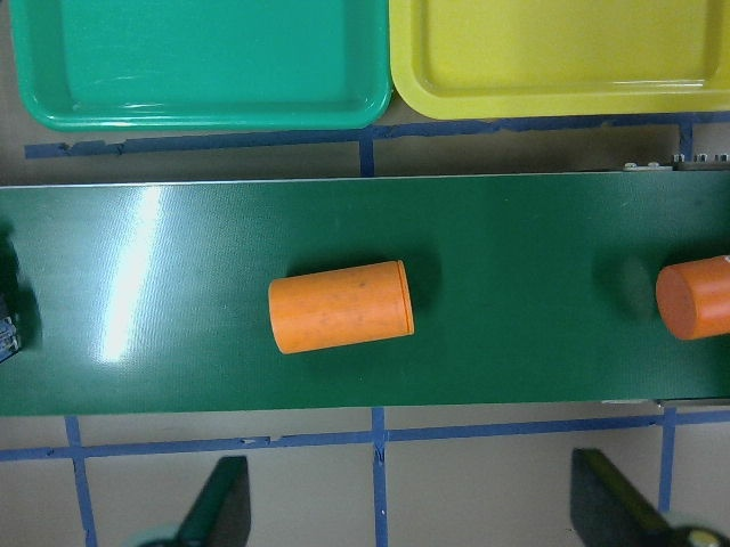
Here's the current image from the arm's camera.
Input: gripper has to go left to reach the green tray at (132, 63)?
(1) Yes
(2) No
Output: (1) Yes
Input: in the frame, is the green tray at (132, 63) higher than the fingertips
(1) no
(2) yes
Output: (2) yes
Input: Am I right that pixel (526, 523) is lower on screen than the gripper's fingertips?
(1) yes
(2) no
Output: (1) yes
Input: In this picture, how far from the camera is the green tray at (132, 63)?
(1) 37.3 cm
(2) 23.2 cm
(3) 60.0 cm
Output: (1) 37.3 cm
